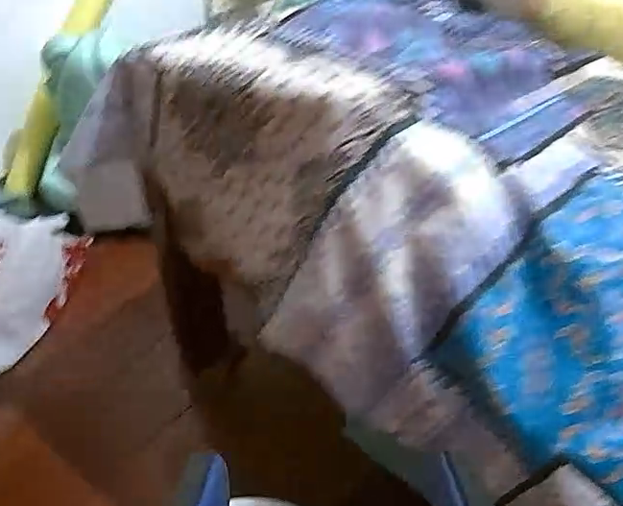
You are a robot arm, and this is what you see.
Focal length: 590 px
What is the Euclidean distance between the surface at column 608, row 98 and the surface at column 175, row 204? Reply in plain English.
The distance is about 42.8 centimeters.
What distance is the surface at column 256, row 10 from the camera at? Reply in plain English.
I'd say 129.3 centimeters.
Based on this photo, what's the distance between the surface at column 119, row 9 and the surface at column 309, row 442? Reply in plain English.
It's about 87.8 centimeters.
